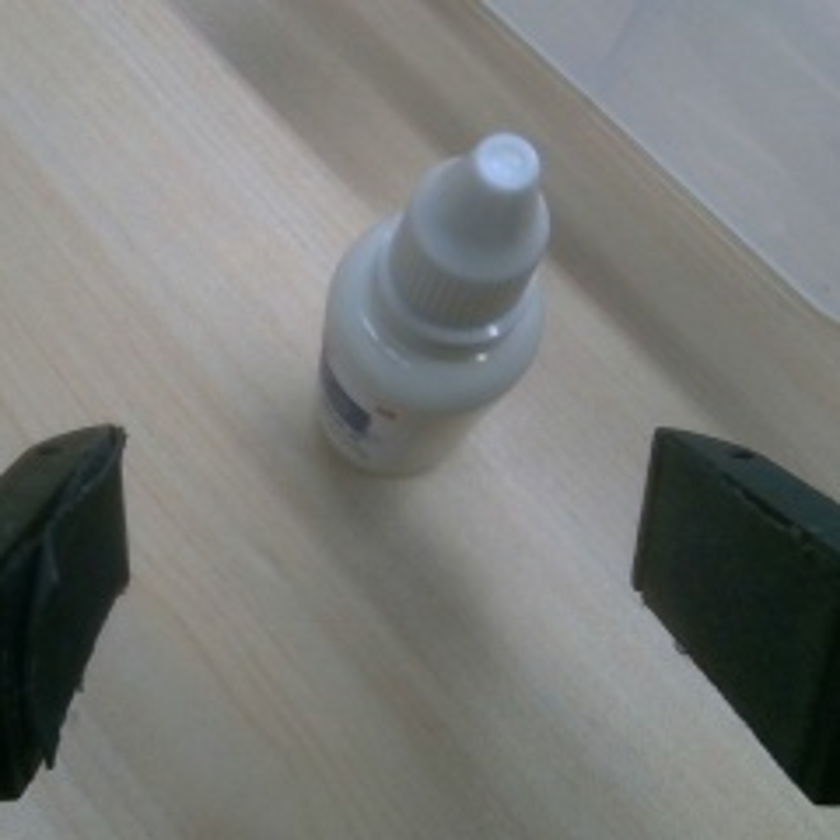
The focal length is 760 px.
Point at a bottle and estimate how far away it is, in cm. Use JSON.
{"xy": [435, 330], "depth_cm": 9.4}
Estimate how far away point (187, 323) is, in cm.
15.9
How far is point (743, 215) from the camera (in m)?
0.169
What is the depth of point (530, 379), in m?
0.158
